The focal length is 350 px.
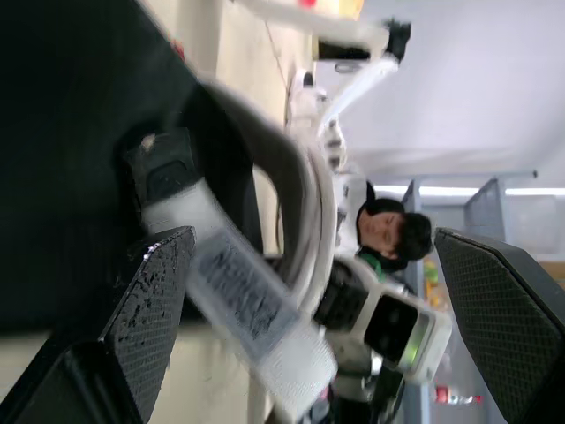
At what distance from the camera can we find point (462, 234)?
0.305ft

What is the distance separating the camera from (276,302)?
11.1 cm

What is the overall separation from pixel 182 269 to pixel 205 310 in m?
0.023

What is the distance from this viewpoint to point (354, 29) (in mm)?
196

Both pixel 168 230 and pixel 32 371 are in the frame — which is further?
pixel 168 230

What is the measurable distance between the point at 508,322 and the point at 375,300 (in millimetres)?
181

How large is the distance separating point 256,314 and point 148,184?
5.4cm

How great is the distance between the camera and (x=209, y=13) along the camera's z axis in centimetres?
21.5

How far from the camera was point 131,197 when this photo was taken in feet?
0.370

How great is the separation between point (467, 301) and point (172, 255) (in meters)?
0.073

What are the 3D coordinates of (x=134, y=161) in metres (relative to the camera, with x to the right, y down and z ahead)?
(-0.048, -0.016, 0.109)

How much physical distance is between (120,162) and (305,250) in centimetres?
6.5

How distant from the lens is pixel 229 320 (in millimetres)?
108

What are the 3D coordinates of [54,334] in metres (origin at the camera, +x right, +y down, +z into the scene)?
(-0.039, 0.020, 0.058)

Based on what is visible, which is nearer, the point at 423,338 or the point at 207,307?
the point at 207,307

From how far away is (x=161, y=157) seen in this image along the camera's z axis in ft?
0.371

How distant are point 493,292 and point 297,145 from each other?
0.264ft

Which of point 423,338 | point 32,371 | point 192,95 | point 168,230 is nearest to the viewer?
point 32,371

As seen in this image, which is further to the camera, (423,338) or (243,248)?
(423,338)

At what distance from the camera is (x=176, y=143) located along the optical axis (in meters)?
0.117

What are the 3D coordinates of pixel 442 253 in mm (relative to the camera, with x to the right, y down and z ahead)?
(45, 12, 101)

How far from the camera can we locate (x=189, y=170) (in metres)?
0.117

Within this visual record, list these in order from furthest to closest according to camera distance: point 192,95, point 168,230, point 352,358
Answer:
1. point 352,358
2. point 192,95
3. point 168,230
